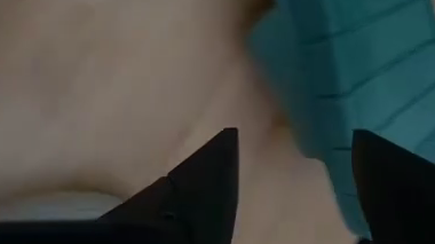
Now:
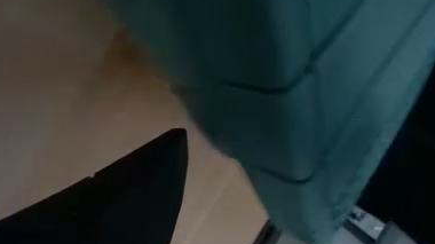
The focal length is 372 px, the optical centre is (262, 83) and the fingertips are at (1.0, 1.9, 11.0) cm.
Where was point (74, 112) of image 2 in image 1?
[256, 159]
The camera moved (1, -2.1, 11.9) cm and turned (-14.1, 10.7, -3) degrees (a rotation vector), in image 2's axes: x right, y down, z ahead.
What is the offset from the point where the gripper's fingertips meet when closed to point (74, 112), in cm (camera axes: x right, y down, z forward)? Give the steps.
Match in image 1: (256, 159)
Lens distortion: small
Corrected for the turn = (256, 159) rotated by (14.1, -10.7, 3) degrees = (184, 65)
Parallax in x = 184 − 74 = 110 px
Pixels from centre = 184 − 262 = -78 px
Depth = (focal length × move right − pixels from centre × move ahead) ÷ parallax = (372 × 1 − (-78) × 11.9) ÷ 110 = (372 − (-928.2)) ÷ 110 = 1300.2 ÷ 110 = 11.8 cm
Right of the camera = (x − centre x) × depth ÷ focal length = (74 − 262) × 11.8 ÷ 372 = -6.0 cm
Down from the camera = (y − centre y) × depth ÷ focal length = (112 − 83) × 11.8 ÷ 372 = 0.9 cm
From the fingertips = (right, down, depth) − fingertips = (-6.0, 0.9, 11.8) − (1.0, 1.9, 11.0) = (-7.0, -1.0, 0.8) cm
Is that point where the fingertips would close? no
